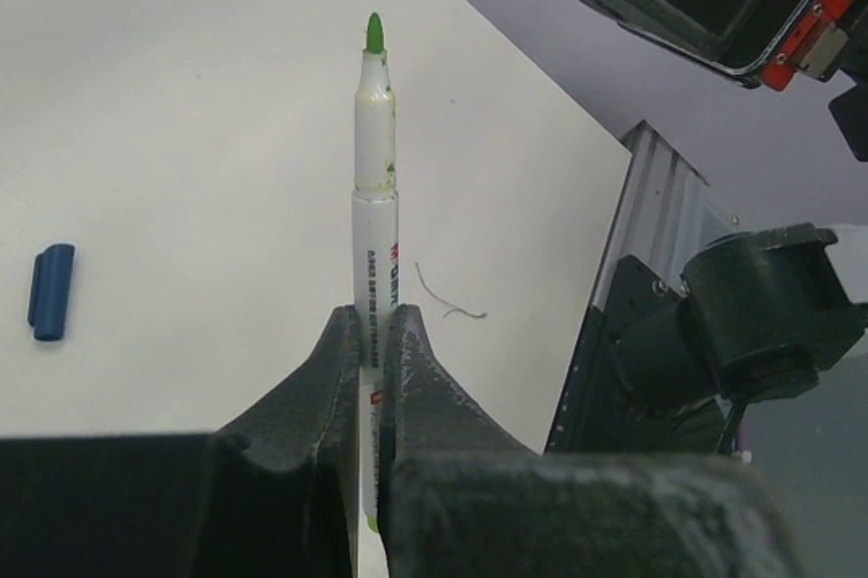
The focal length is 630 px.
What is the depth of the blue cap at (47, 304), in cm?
27.5
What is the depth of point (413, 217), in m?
0.412
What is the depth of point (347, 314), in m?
0.137
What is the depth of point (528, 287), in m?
0.439
